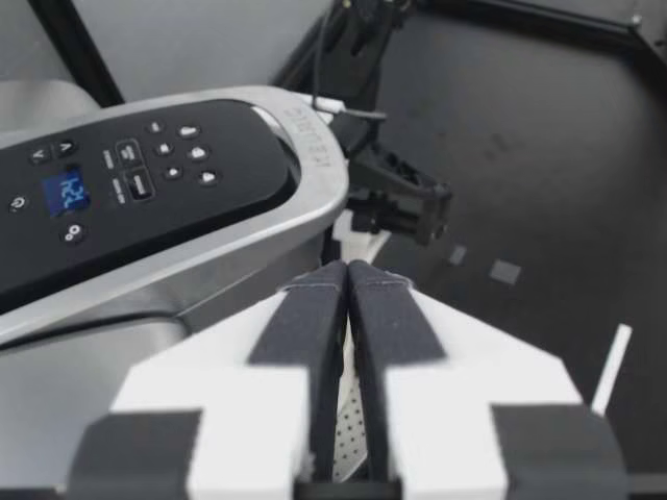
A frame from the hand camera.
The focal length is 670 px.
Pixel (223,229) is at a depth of 273 mm.
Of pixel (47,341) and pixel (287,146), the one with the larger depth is pixel (287,146).
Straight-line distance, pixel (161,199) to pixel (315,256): 83 mm.
